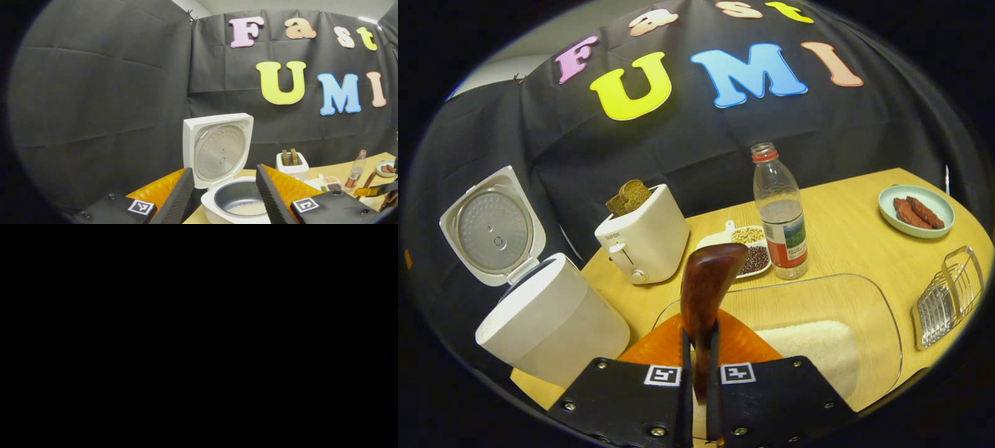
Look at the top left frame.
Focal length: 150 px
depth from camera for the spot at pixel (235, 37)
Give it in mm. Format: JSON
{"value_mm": 1066}
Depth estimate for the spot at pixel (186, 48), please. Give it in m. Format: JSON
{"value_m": 1.194}
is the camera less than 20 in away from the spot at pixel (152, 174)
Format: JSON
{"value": false}
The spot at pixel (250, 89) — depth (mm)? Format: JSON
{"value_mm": 986}
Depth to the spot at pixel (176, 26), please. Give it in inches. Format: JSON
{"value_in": 42.2}
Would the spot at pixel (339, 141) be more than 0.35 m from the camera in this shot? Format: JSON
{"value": true}
